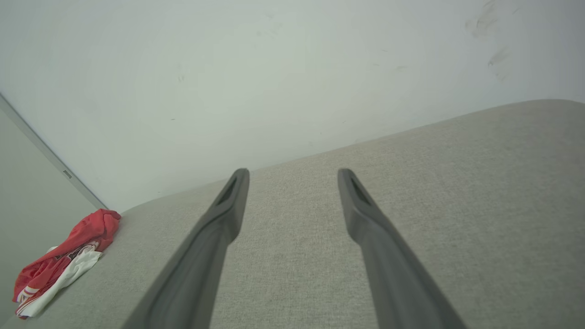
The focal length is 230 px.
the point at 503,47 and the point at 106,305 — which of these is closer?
the point at 106,305

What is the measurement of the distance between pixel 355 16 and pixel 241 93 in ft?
1.112

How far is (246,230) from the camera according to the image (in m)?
0.329

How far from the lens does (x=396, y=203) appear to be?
0.268 meters

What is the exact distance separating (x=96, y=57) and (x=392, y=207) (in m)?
0.867

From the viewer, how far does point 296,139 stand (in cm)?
67.0

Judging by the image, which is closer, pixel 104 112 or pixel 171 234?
pixel 171 234

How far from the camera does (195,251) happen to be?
6.8 cm

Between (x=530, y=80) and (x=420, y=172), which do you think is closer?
(x=420, y=172)

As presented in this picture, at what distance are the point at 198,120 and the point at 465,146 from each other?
66.4 centimetres

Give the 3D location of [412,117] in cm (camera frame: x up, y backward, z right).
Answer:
(11.7, -58.5, 31.8)

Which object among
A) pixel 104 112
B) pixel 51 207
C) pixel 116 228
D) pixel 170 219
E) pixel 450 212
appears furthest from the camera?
pixel 51 207

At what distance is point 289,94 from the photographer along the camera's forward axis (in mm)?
604

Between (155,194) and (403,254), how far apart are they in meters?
1.023

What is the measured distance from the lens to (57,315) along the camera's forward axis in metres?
0.343

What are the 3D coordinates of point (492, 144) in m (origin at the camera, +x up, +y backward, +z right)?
(0.024, -0.295, 0.273)

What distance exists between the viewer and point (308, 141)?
66.9cm

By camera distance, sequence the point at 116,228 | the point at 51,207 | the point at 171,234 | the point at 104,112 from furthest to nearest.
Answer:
the point at 51,207 > the point at 104,112 > the point at 116,228 > the point at 171,234

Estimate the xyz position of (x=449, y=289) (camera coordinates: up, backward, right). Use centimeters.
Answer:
(-10.4, -17.7, 12.9)

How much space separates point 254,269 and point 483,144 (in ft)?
1.133

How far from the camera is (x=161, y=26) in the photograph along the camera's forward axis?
22.27 inches

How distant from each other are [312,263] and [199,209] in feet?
0.942

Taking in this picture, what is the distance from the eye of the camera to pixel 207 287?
64 mm
